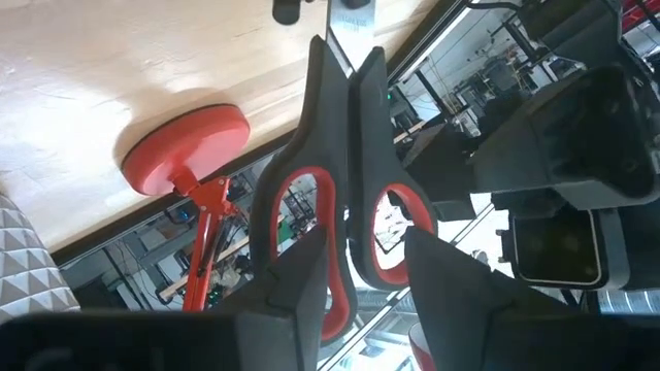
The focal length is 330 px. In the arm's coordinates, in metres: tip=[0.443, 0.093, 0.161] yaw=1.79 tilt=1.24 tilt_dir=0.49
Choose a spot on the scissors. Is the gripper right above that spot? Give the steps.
Scissors: pixel (335, 176)
Spot straight below the gripper: (361, 241)
Error right in the picture ≈ 0.006 m (measured parallel to the ground, though from here the point appears left of the landing spot)
Error up in the picture ≈ -0.001 m
Picture right, in the arm's axes = (cos(yaw), sin(yaw)) = (cos(1.79), sin(1.79)) = (-0.217, 0.976)
Picture up, in the arm's axes = (-sin(yaw), cos(yaw)) = (-0.976, -0.217)
Move = error right × picture right + error up × picture up = 0.006 × (-0.217, 0.976) + (-0.001) × (-0.976, -0.217) = (0.000, 0.006) m
New position = tip + move = (0.443, 0.093) + (0.000, 0.006) = (0.443, 0.099) m
Distance to move = √(0.000² + 0.006²) = 0.006 m
Lined up (within 0.02 m)? 0.006 < 0.02, so yes
